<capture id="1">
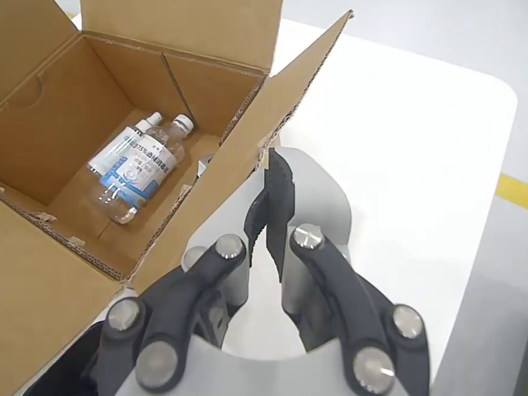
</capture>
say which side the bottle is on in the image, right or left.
left

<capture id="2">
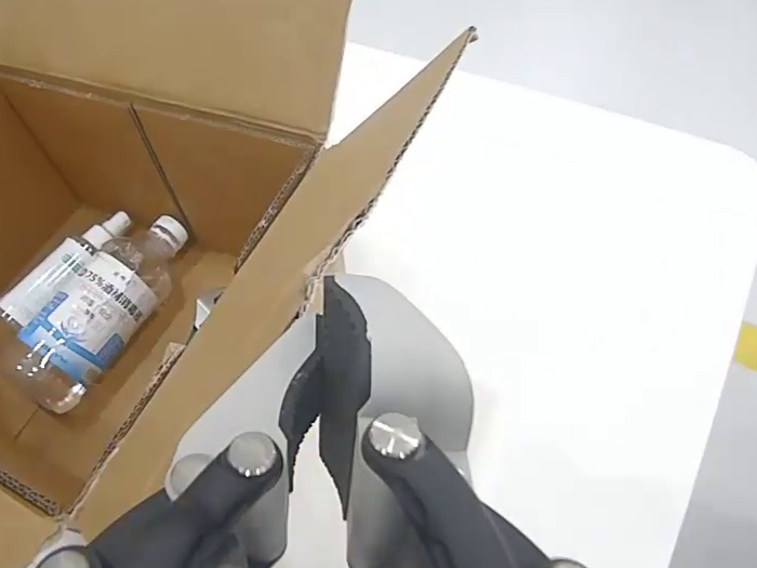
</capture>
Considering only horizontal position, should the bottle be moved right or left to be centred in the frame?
right

